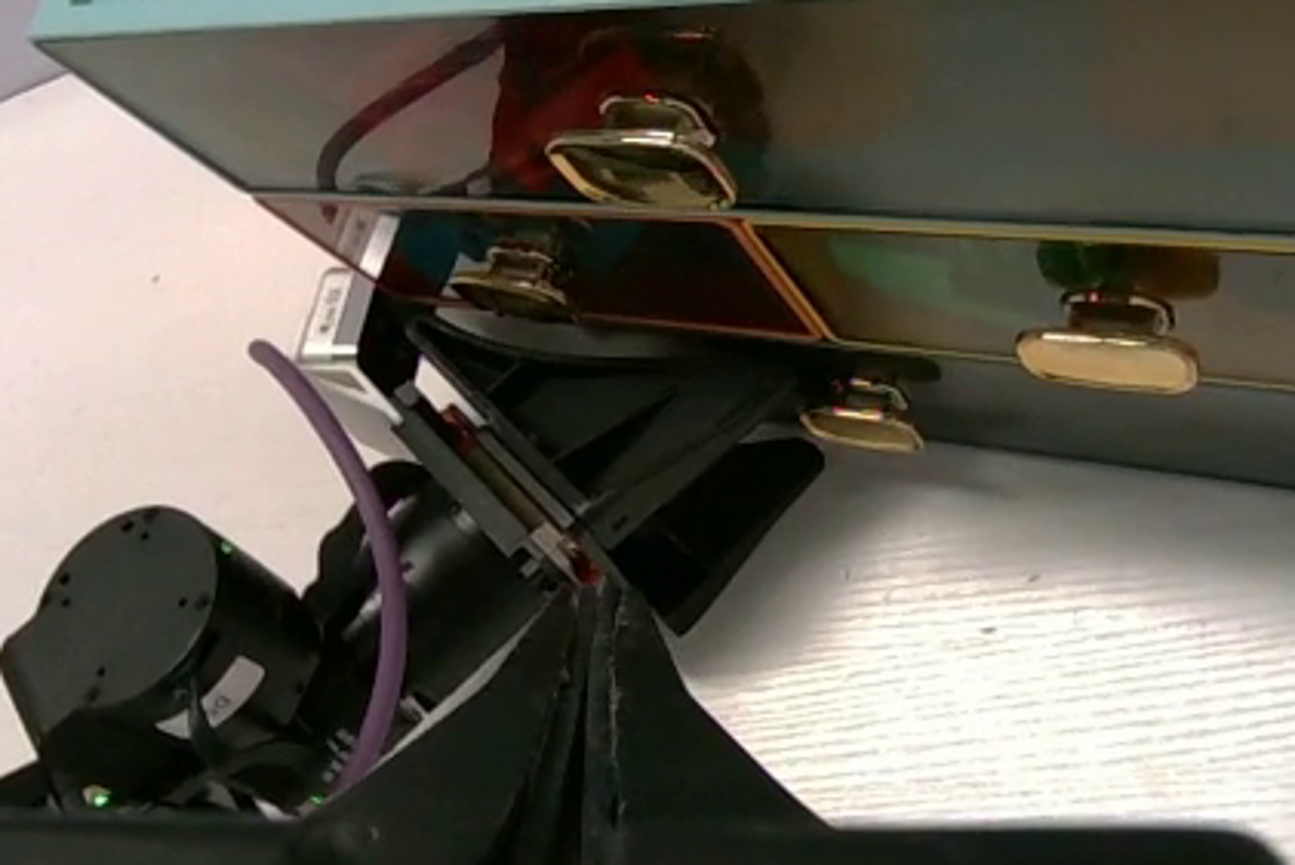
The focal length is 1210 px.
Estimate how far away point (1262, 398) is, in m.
0.299
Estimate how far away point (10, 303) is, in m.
0.672
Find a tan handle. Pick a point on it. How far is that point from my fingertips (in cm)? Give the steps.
Where the fingertips would meet: at (602, 614), depth ≈ 14.9 cm
Tan handle: at (647, 161), depth ≈ 24.7 cm
Ahead = object depth - fingertip depth = 24.7 - 14.9 = 9.8 cm
Right of the fingertips ≈ 0.5 cm
Down from the fingertips ≈ -8.2 cm
Distance = sqrt(ahead^2 + right^2 + down^2) = sqrt(9.8^2 + 0.5^2 + (-8.2)^2) = 12.8 cm
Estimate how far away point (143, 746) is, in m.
0.318
